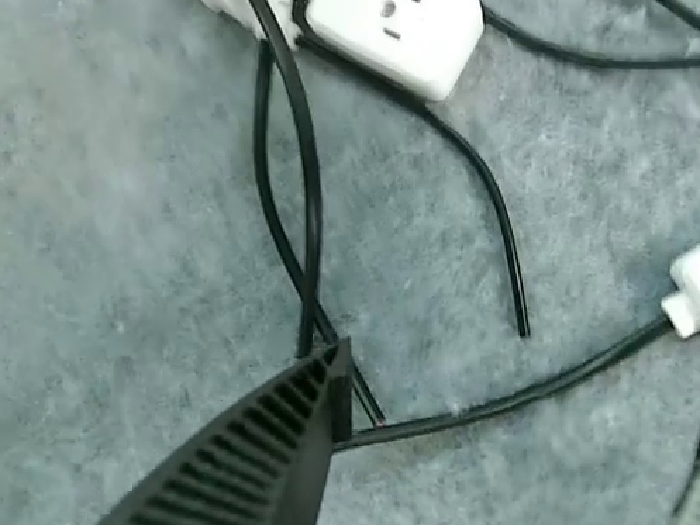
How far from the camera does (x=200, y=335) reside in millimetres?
226

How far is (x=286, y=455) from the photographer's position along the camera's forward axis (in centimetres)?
9.4

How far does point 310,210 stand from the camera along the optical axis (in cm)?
18.8

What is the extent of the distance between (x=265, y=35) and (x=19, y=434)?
0.17m

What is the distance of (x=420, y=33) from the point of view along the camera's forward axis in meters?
0.19

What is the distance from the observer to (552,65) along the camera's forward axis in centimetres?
19.5

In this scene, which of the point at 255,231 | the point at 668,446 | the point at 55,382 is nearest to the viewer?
the point at 668,446

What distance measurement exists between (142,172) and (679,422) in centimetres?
19.5

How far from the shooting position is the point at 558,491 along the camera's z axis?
0.634 feet

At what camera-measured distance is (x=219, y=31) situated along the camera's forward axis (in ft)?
0.74

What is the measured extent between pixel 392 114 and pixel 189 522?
15.4cm

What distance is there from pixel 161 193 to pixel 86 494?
0.371ft

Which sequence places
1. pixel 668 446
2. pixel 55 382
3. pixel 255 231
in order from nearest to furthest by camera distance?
1. pixel 668 446
2. pixel 255 231
3. pixel 55 382

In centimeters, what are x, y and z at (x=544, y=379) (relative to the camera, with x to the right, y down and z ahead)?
(6.0, 3.6, 19.5)

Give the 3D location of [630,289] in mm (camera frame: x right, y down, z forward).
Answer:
(85, 8, 189)

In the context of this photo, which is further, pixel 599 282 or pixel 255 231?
pixel 255 231

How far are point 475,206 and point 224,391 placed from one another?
0.11m

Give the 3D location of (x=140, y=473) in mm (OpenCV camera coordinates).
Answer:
(-75, 75, 231)

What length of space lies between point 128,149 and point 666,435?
202 mm

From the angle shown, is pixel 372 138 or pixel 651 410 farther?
pixel 372 138

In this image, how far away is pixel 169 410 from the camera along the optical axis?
0.750ft

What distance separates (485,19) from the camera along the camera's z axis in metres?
0.20
